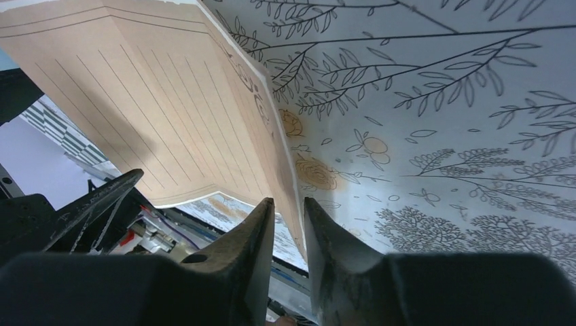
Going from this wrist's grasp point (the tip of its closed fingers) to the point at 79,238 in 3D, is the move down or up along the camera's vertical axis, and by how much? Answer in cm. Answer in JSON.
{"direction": "down", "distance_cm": 3.2}

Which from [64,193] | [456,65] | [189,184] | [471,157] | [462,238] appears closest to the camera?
[456,65]

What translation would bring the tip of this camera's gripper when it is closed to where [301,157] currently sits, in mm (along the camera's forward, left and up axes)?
(12, -7, 23)

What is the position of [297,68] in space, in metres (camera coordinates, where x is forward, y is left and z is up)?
(0.112, -0.002, 0.037)

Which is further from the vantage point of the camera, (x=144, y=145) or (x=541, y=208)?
(x=144, y=145)

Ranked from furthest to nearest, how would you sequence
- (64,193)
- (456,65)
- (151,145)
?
1. (64,193)
2. (151,145)
3. (456,65)

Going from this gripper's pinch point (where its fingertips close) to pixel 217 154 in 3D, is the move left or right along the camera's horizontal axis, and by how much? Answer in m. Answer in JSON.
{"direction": "left", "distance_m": 0.049}

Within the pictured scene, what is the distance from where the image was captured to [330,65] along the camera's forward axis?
0.103 metres

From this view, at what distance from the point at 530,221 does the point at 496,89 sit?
0.063 meters

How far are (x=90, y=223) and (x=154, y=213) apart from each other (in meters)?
0.522

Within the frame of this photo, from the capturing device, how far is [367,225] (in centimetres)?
18.7

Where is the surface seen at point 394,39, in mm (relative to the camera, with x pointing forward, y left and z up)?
(84, -30, 36)

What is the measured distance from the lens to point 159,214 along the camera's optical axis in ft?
2.157

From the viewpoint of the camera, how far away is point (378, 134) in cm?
11.7

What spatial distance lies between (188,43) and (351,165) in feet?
0.317

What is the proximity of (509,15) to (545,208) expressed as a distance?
2.93 inches

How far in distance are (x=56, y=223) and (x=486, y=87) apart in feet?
0.748

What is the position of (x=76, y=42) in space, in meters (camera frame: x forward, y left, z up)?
(0.148, 0.109, 0.063)

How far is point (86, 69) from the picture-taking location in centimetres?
15.7

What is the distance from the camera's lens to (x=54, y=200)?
0.823 m

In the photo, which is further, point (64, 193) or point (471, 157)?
point (64, 193)

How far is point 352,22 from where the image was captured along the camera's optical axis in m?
0.086

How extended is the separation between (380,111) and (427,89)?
0.020 metres

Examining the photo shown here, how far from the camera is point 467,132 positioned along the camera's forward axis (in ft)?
0.312

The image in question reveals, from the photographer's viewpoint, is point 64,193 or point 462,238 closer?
point 462,238

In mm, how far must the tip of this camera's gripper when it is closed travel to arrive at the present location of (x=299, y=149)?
29

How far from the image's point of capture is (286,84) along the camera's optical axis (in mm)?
121
